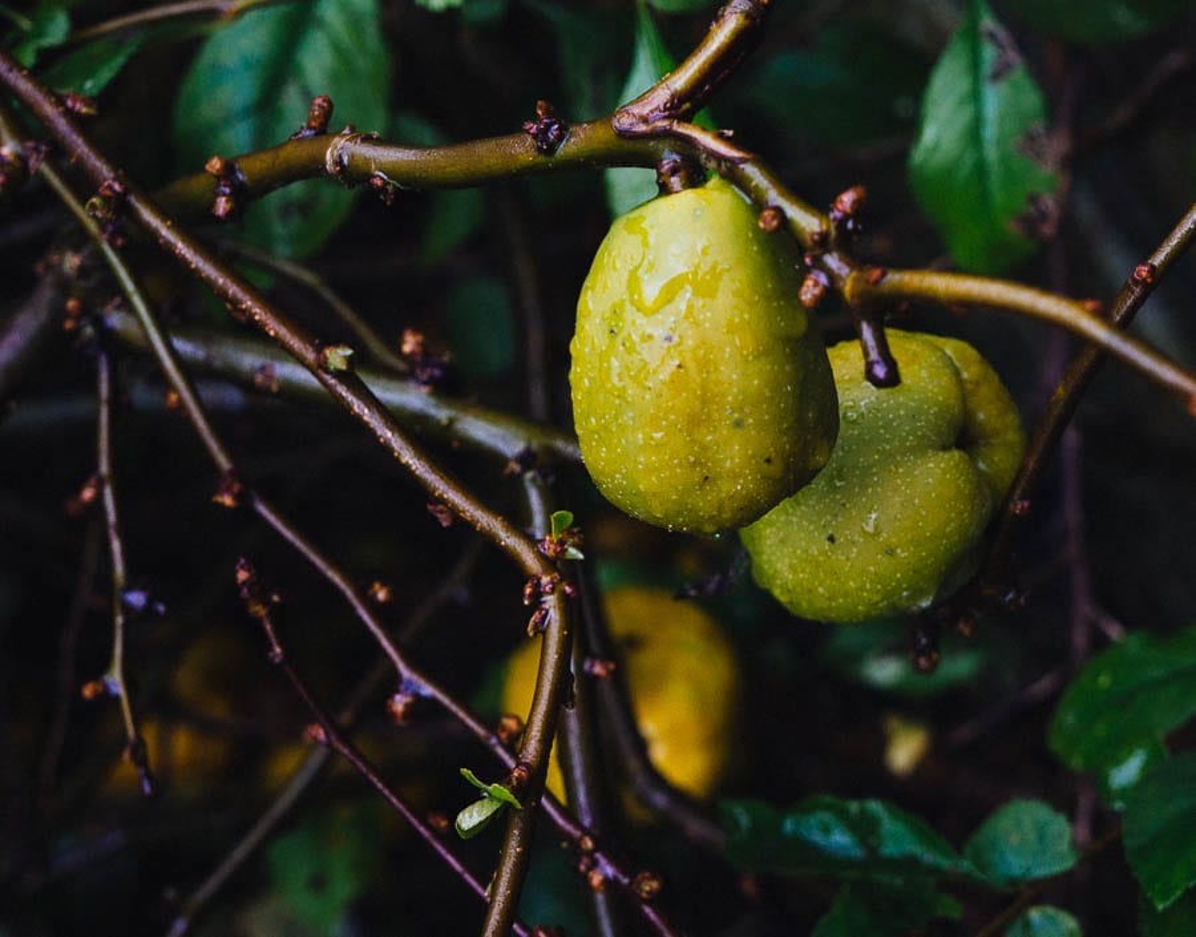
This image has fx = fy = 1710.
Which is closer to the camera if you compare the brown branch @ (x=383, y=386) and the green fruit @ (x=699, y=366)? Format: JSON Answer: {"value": "green fruit"}
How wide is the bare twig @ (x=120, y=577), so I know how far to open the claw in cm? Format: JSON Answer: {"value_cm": 0.3}
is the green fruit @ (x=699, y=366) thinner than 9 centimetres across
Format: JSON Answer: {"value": true}
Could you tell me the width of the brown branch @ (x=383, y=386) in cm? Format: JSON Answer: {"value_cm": 0.8}
